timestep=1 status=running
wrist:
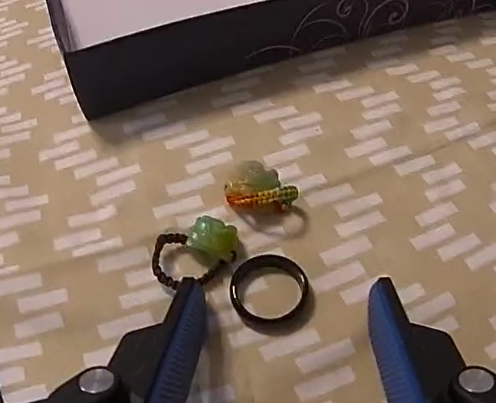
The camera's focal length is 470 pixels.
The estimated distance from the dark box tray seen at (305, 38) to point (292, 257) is 3.8 inches.
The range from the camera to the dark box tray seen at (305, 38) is 7.4 inches.
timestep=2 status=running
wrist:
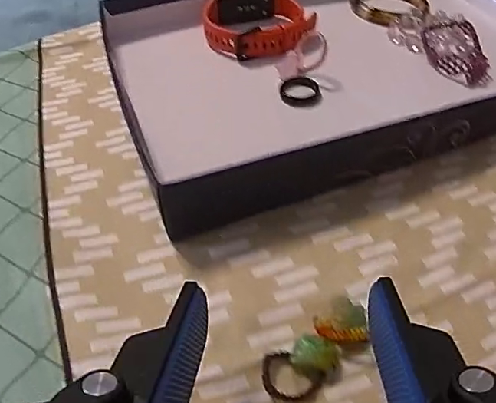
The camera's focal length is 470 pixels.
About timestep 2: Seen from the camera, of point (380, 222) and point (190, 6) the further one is point (190, 6).
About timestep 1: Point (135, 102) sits 7.0 inches from the camera.
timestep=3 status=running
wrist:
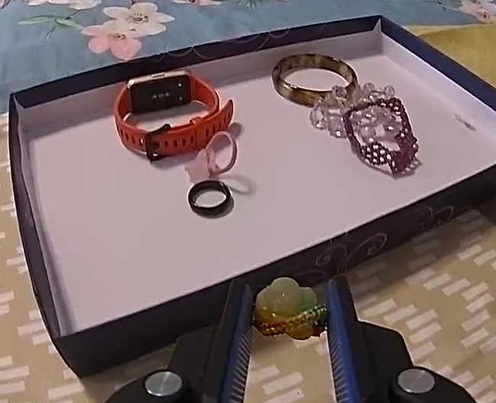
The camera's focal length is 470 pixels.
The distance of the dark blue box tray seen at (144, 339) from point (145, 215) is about 3.1 inches.
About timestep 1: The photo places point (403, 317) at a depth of 3.9 inches.
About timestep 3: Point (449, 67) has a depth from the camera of 12.5 inches.
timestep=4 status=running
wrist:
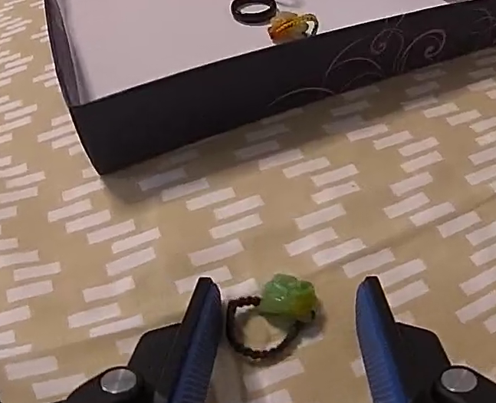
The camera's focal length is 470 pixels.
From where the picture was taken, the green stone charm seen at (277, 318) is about 5.0 inches away.
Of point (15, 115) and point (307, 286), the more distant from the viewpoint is point (15, 115).
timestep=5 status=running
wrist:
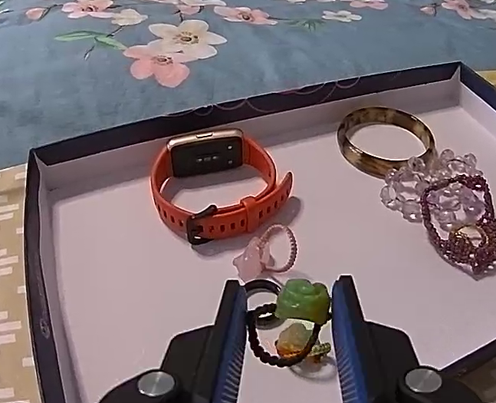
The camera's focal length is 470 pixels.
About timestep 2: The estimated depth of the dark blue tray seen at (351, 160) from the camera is 7.6 inches.
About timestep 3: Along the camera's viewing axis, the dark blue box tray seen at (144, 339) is 6.9 inches out.
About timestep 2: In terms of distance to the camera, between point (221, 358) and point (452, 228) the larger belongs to point (452, 228).
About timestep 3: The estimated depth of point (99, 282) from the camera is 8.2 inches.
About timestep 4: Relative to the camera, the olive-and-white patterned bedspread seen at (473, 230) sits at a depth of 5.5 inches.
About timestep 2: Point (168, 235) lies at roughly 7.3 inches from the camera.
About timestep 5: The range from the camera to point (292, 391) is 7.0 inches.
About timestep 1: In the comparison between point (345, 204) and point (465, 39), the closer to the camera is point (345, 204).
